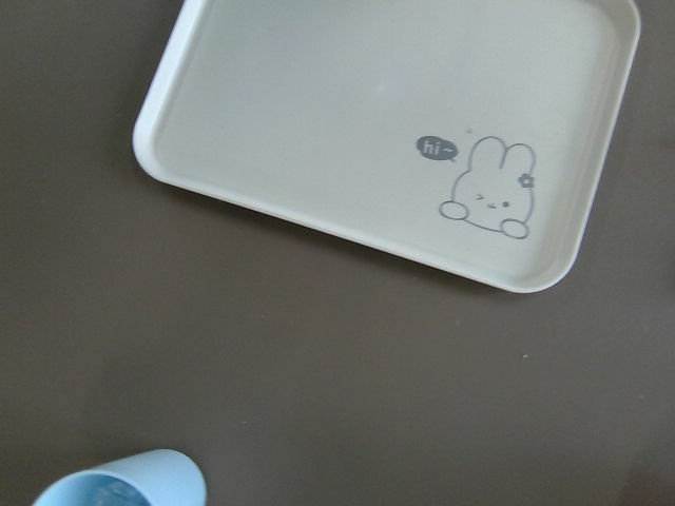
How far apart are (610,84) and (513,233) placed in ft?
0.392

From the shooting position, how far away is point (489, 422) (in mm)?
308

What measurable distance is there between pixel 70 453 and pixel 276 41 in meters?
0.317

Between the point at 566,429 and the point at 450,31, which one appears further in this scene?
the point at 450,31

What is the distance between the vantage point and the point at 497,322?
0.316 metres

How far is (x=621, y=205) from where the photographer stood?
320mm

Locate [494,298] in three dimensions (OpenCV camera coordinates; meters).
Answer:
(0.101, 0.031, 0.318)

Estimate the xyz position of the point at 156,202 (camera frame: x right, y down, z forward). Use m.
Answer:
(-0.128, -0.034, 0.343)

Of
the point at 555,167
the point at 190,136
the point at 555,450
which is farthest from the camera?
the point at 190,136

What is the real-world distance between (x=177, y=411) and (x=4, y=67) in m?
0.287

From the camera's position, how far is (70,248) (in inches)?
13.48

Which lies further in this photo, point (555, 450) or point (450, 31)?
point (450, 31)

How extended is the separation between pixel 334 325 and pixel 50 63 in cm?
28.8

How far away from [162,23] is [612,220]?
0.346m

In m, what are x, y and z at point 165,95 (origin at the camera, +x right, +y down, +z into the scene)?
(-0.123, -0.111, 0.347)

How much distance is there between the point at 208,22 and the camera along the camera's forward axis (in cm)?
35.7

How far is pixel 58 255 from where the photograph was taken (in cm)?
34.2

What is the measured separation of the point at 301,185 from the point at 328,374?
0.423 ft

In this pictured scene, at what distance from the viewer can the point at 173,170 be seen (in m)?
0.342

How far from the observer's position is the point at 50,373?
0.331m

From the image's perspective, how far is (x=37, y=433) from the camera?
0.326 meters

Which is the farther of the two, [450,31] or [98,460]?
[450,31]

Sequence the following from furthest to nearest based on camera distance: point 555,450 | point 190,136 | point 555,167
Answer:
point 190,136 → point 555,167 → point 555,450
